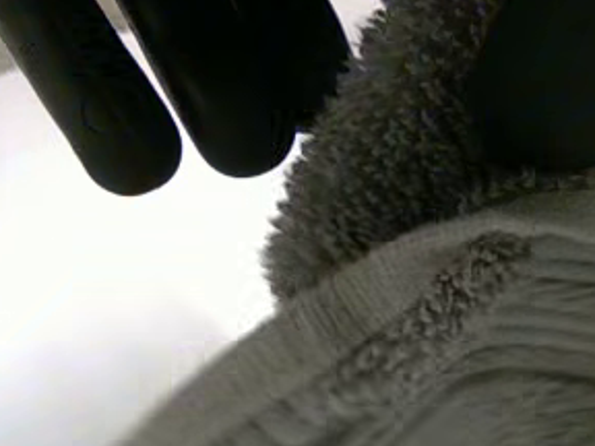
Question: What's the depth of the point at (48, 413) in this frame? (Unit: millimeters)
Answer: 307

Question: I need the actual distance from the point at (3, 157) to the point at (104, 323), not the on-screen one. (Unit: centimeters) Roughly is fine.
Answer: 21

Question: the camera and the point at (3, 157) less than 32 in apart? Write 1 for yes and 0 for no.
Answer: 1

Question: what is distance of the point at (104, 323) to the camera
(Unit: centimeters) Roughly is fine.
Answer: 35

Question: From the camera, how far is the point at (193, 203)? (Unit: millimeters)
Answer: 413

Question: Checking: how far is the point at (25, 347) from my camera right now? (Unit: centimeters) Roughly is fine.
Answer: 34

